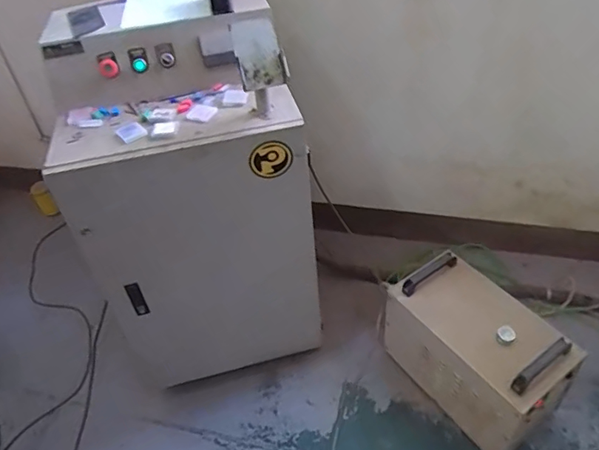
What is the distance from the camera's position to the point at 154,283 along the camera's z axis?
1.443 metres

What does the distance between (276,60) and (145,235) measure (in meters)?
0.592

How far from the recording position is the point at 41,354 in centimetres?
187.2

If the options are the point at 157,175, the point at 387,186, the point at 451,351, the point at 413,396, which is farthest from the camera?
the point at 387,186

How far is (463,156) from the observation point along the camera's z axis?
1.833 metres

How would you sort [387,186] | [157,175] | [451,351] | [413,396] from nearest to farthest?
[157,175] < [451,351] < [413,396] < [387,186]

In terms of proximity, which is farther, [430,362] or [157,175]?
[430,362]

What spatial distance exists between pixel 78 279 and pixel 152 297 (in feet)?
2.035

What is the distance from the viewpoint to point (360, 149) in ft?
6.172

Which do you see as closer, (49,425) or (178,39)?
(178,39)

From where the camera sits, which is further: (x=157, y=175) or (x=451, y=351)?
(x=451, y=351)

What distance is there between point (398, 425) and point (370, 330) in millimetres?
291

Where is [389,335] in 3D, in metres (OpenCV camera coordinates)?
(0.281, 0.344, 1.556)

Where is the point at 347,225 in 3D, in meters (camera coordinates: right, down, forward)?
(0.204, 0.000, 2.099)

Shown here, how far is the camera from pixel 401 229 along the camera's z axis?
2.068 m

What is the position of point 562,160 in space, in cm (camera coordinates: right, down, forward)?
(92.6, -22.9, 170.7)

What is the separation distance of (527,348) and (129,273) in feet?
3.550

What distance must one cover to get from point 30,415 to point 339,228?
129.6cm

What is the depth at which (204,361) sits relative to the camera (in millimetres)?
1595

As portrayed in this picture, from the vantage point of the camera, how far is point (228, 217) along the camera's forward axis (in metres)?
1.287

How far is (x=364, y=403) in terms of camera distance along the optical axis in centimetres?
157.7

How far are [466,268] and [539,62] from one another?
2.370ft

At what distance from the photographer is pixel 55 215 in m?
2.258
